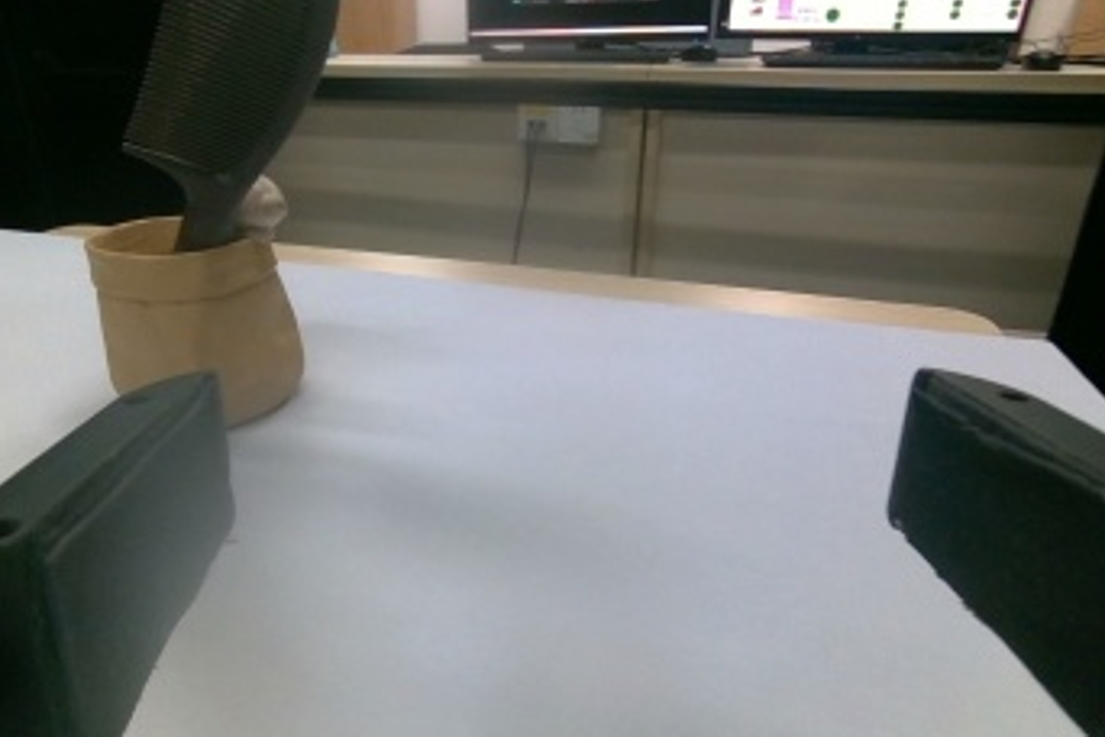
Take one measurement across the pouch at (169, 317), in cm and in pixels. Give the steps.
Real size ≈ 7.4 cm
Endpoints: (104, 329), (285, 296)
Apparent size = √((285 - 104)² + (329 - 296)²) = 184 px
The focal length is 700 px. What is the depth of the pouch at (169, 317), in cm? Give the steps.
Distance = focal length · real size / apparent size = 700 · 7.4 / 184 = 28.2 cm
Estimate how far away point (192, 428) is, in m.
0.08
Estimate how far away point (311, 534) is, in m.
0.24
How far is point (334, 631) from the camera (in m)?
0.20
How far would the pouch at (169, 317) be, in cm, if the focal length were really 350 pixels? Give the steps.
Distance = focal length · real size / apparent size = 350 · 7.4 / 184 = 14.1 cm
